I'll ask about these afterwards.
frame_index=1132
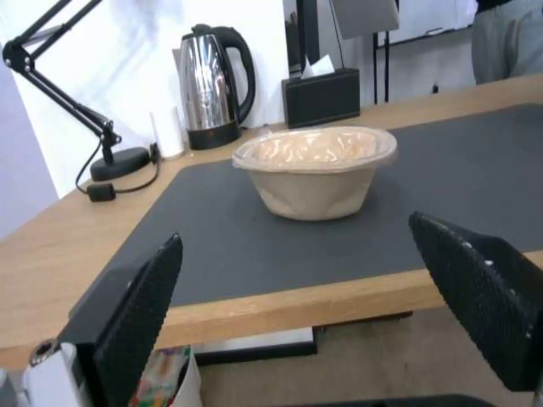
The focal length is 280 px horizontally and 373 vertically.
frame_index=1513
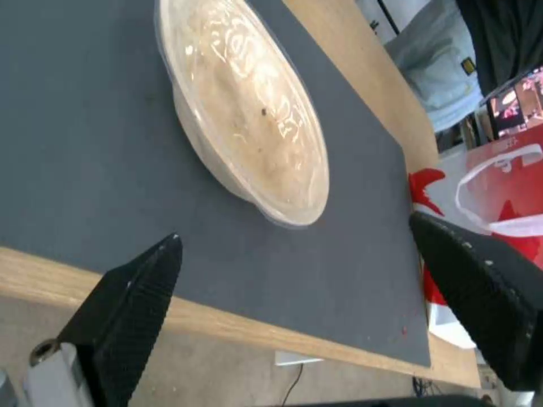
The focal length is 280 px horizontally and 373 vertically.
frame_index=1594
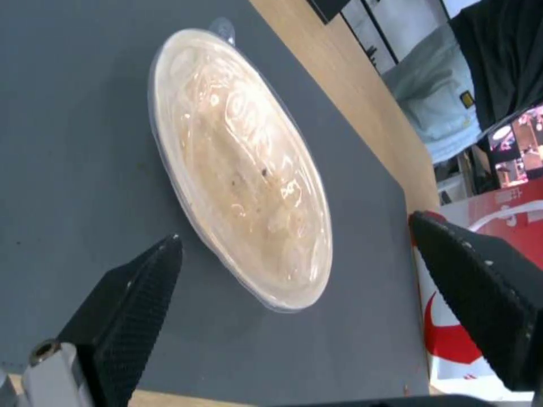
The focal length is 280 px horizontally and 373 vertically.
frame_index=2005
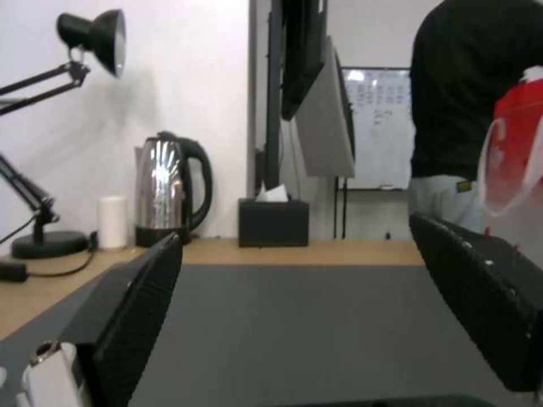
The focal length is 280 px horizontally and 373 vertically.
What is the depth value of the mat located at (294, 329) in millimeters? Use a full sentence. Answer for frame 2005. Judging by eye, the mat located at (294, 329) is 360 millimeters from the camera.
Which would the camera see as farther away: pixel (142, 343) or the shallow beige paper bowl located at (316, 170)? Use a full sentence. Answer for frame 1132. Of pixel (142, 343) and the shallow beige paper bowl located at (316, 170), the camera is farther from the shallow beige paper bowl located at (316, 170).
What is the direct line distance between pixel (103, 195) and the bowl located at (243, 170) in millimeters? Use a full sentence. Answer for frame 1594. Measured in 3D, the distance from pixel (103, 195) to the bowl located at (243, 170) is 127 millimeters.
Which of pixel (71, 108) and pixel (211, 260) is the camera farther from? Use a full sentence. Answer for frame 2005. Comparing how far pixel (71, 108) and pixel (211, 260) are from the camera, the farther is pixel (71, 108).
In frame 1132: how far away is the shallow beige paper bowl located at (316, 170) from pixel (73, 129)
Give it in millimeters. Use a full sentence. The actual distance between pixel (73, 129) and the shallow beige paper bowl located at (316, 170) is close to 932 millimeters.
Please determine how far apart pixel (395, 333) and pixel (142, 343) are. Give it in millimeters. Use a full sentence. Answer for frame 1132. The distance separating pixel (395, 333) and pixel (142, 343) is roughly 1390 millimeters.
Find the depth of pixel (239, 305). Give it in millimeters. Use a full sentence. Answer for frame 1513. Pixel (239, 305) appears at a camera distance of 264 millimeters.
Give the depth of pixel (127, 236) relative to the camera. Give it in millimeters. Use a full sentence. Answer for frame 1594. Measured from the camera, pixel (127, 236) is 207 millimeters away.
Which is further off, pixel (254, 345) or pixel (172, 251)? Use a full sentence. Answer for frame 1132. Measured from the camera, the farther of pixel (254, 345) and pixel (172, 251) is pixel (254, 345).
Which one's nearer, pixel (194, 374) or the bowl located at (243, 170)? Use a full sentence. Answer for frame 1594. Comparing pixel (194, 374) and the bowl located at (243, 170), the smaller distance from the camera belongs to pixel (194, 374).
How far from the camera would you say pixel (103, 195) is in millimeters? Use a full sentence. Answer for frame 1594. The z-distance from the camera to pixel (103, 195) is 202 millimeters.
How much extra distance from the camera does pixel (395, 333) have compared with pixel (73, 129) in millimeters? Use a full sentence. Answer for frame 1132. The depth of pixel (395, 333) exceeds that of pixel (73, 129) by 381 millimeters.
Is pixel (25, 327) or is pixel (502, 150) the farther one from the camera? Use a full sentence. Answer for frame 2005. Between pixel (25, 327) and pixel (502, 150), the one lying at greater depth is pixel (502, 150).
